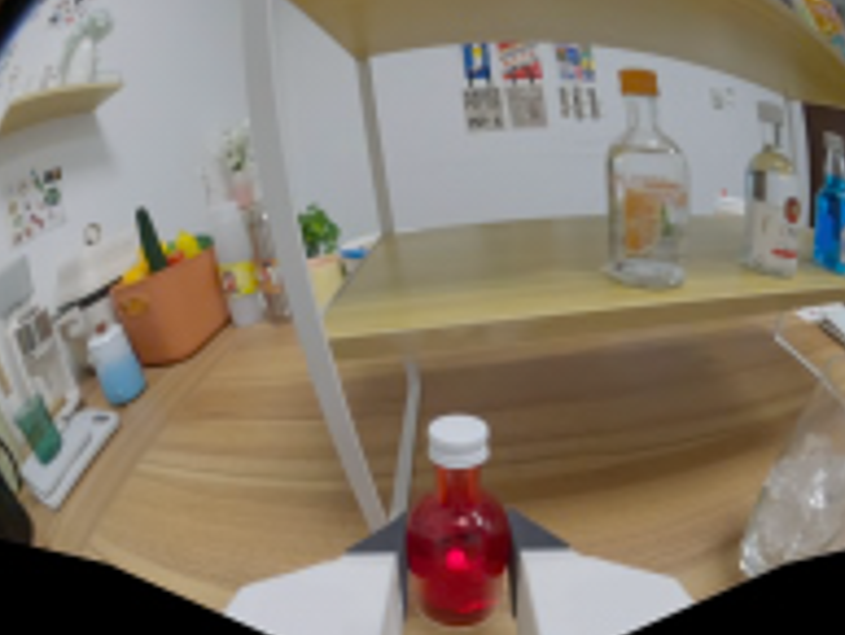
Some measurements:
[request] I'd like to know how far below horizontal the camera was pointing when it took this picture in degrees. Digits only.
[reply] 23
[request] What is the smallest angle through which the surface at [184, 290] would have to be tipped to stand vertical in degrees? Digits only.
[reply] 8
